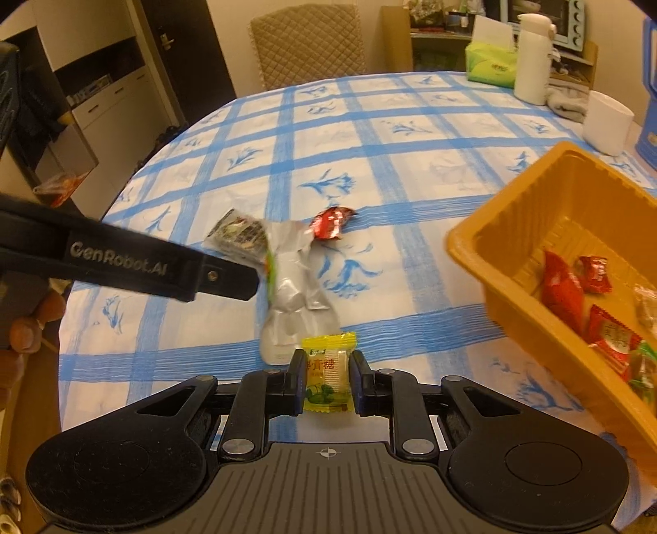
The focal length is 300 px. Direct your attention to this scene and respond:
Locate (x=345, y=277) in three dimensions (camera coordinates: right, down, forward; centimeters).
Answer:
(1.3, -0.5, 22.8)

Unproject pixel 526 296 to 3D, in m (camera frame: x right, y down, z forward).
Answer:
(0.092, 0.006, 0.121)

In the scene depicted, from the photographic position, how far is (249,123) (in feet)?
1.527

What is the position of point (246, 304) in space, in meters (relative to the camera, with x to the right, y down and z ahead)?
(-0.062, 0.016, 0.228)

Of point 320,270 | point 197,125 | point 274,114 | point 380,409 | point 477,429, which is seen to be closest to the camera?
point 477,429

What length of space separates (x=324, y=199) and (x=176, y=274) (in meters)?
0.214

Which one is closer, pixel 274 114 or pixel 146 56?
pixel 274 114

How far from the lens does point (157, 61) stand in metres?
2.042

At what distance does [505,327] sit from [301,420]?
0.455 ft

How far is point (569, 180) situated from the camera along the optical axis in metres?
0.206

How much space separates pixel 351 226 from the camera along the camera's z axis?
260 mm

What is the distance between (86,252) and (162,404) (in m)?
0.048

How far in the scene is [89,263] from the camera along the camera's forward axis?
68 mm

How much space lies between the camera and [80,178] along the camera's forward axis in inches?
60.83

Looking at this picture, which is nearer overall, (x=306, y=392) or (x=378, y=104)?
(x=306, y=392)

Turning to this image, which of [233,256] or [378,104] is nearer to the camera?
[233,256]

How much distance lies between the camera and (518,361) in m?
0.164

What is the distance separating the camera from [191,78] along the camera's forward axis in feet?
7.561

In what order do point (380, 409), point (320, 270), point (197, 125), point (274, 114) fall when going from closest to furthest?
point (380, 409) < point (320, 270) < point (274, 114) < point (197, 125)

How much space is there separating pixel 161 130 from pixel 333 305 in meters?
3.148

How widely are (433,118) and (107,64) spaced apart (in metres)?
2.952

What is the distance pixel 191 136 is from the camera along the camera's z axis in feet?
1.610

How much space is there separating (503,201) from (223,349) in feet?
0.696
